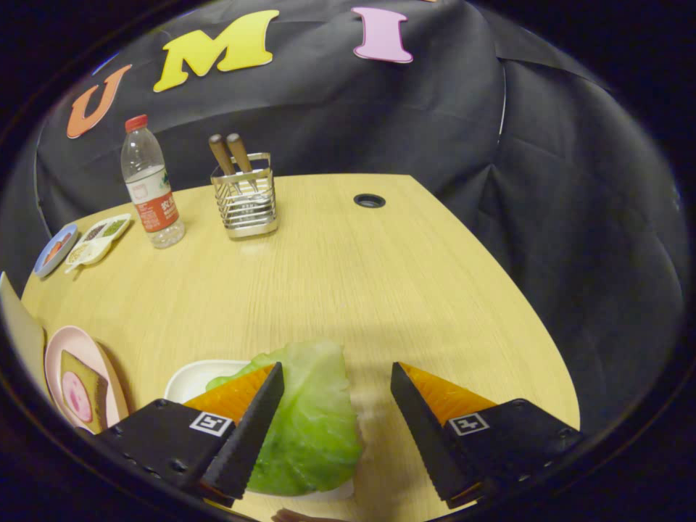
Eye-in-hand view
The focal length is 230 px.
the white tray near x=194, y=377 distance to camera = 5.5 in.
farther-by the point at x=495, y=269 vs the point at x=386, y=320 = 3.2 in.
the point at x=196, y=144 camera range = 18.2 in.
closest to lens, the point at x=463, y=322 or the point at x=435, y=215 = The point at x=463, y=322.
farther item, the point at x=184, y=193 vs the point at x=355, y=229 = The point at x=184, y=193.
